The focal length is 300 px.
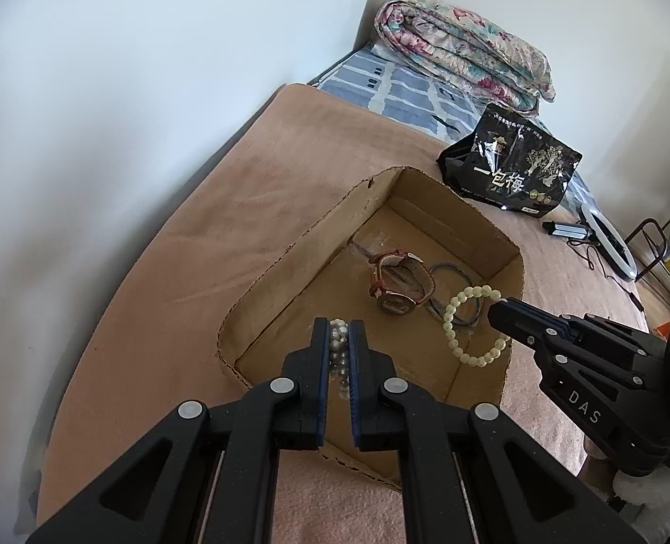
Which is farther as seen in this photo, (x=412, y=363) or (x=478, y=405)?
(x=412, y=363)

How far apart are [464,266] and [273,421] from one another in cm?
29.6

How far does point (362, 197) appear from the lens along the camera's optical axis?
265 millimetres

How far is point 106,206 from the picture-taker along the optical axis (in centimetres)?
18.0

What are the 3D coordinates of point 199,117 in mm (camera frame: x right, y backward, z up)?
(-146, -261, 163)

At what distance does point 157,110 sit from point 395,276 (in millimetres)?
266

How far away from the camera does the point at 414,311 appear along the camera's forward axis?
0.261 meters

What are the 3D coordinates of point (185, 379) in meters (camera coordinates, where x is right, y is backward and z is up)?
(-0.108, -0.185, -0.079)

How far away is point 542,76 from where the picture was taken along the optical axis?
68.4cm

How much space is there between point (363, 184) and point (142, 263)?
0.680 feet

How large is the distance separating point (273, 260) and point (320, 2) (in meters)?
0.504

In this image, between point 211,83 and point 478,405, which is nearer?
point 478,405

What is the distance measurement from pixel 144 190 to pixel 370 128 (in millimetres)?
356

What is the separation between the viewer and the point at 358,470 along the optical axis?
12.8cm

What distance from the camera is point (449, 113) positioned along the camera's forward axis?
2.112ft

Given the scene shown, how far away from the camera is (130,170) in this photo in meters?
0.195

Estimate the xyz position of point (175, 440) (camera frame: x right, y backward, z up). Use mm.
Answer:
(-38, -55, -42)

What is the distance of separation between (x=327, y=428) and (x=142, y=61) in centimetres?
30.4

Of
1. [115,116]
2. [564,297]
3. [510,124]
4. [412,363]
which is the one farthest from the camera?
[564,297]

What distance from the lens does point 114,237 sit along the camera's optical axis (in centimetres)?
20.3

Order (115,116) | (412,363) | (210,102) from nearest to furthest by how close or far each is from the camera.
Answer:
(115,116)
(412,363)
(210,102)

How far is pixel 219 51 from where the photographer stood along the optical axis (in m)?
0.226

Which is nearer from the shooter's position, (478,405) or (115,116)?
(478,405)
